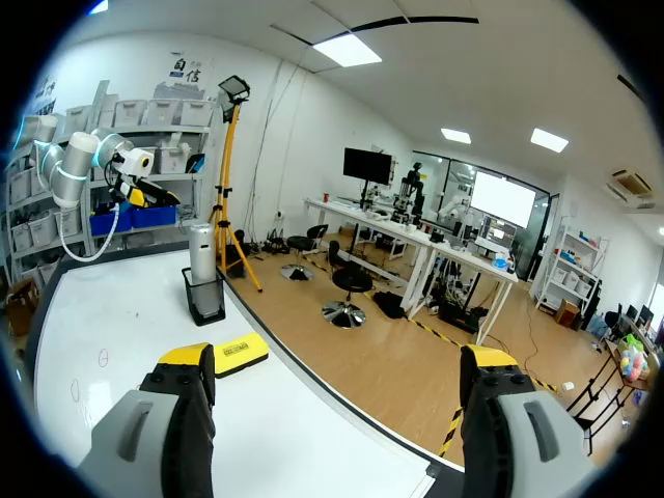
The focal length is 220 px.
The estimated depth of point (458,339) from the camera is 66 inches.
The distance between the lens and the eraser seen at (236,357) is 12 inches.
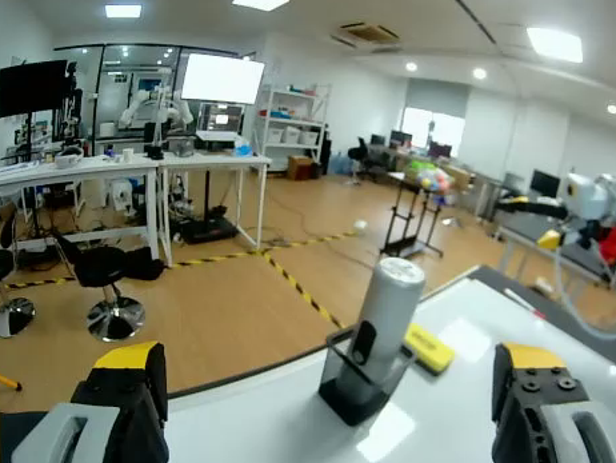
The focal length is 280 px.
The estimated depth of the probe seen at (388,304) from the camera is 9 inches.
The distance between the lens and point (480,215) is 165 inches.
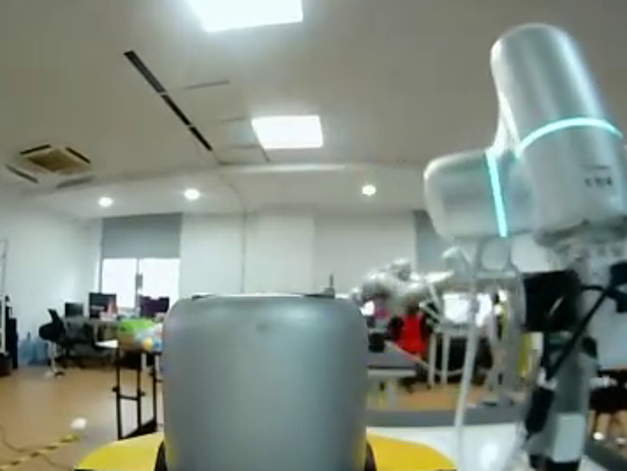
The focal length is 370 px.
The estimated depth of point (16,256) from the camera is 152 inches.
The distance between the lens and the probe seen at (265,457) is 3 inches.
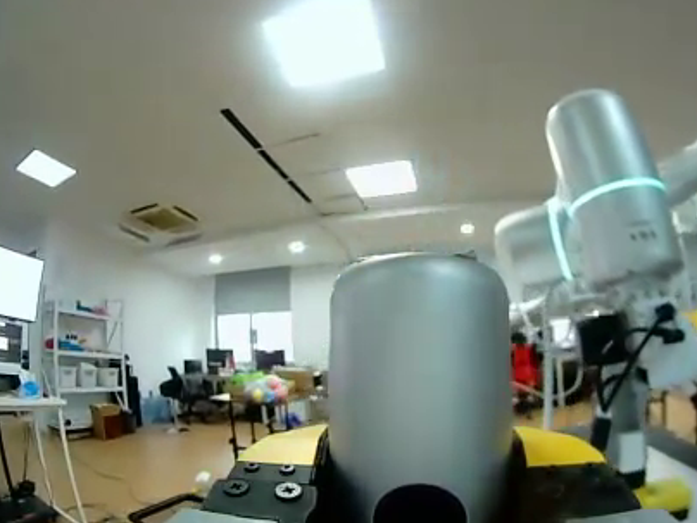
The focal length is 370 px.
The estimated depth of point (630,377) from the camera is 8 inches.
The distance between the lens and point (280,168) is 127 inches.
